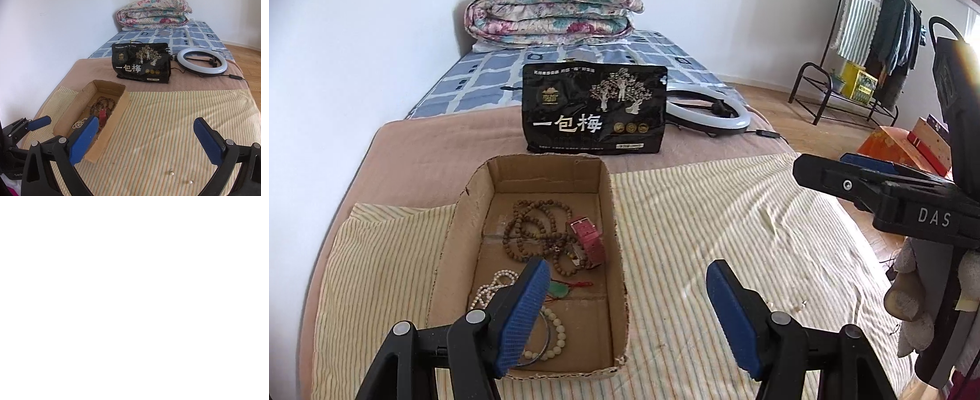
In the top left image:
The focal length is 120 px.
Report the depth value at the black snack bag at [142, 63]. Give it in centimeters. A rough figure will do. 44 cm.
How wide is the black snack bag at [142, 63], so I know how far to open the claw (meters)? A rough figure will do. 0.15 m.
